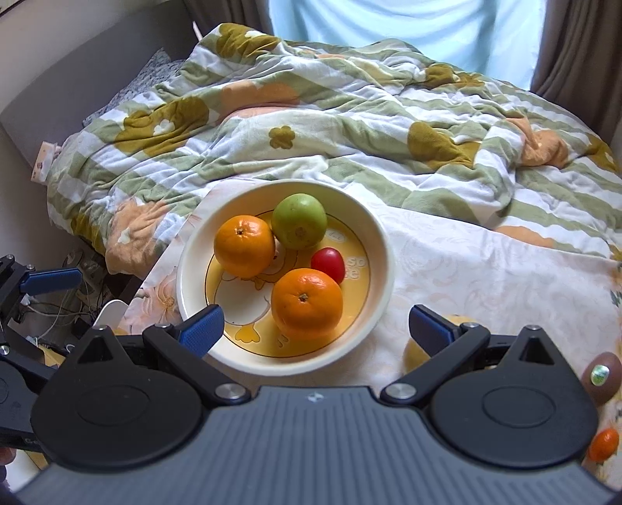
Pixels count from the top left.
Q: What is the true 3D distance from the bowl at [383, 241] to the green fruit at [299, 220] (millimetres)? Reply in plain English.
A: The Euclidean distance from the bowl at [383, 241] to the green fruit at [299, 220] measures 75 millimetres.
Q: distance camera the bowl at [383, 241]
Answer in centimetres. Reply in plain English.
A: Along the camera's viewing axis, the bowl at [383, 241] is 24.6 centimetres out.
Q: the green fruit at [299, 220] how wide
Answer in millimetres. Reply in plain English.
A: To fit around the green fruit at [299, 220], the fingers should spread 51 millimetres.
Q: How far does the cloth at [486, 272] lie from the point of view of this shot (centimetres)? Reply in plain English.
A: The cloth at [486, 272] sits 25.0 centimetres from the camera.
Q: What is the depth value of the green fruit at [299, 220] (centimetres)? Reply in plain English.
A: Seen from the camera, the green fruit at [299, 220] lies at a depth of 25.2 centimetres.
